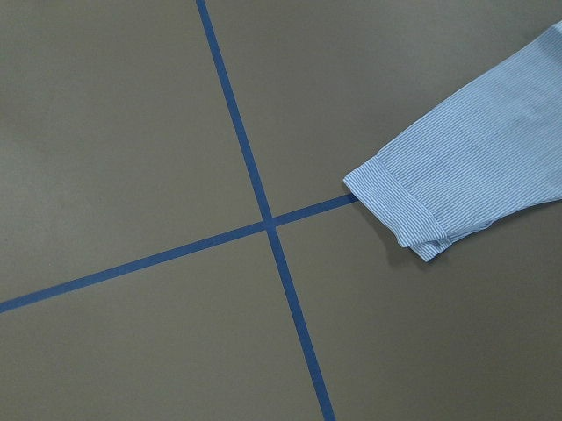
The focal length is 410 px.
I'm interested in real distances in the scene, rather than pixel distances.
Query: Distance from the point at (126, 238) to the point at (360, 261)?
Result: 23.3 cm
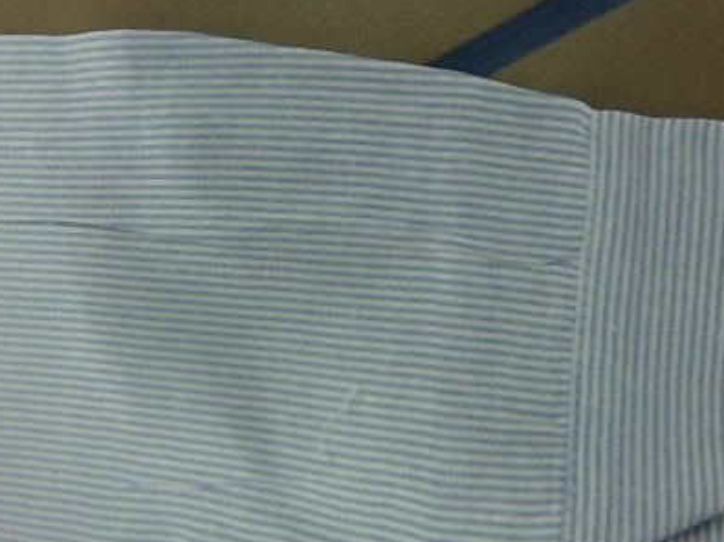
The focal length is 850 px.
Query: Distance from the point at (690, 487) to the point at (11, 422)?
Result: 17.5 cm
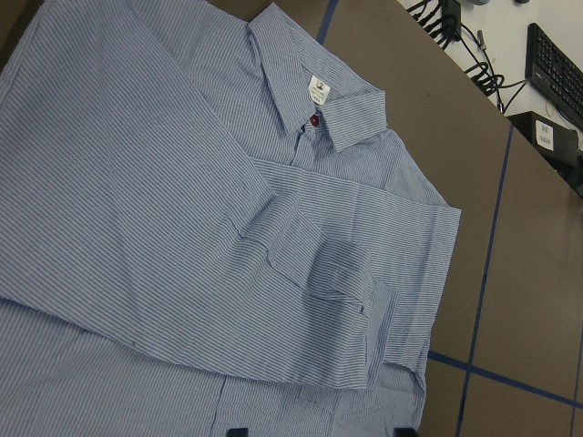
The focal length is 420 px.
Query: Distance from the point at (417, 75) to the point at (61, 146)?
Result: 43.8 cm
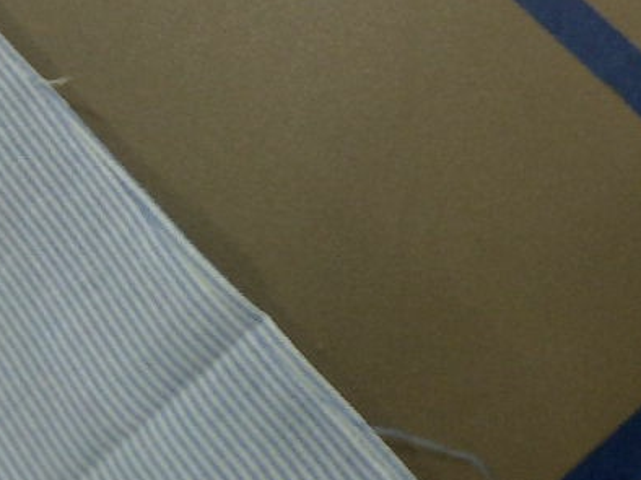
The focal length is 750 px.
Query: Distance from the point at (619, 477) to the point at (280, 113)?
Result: 10.1 cm
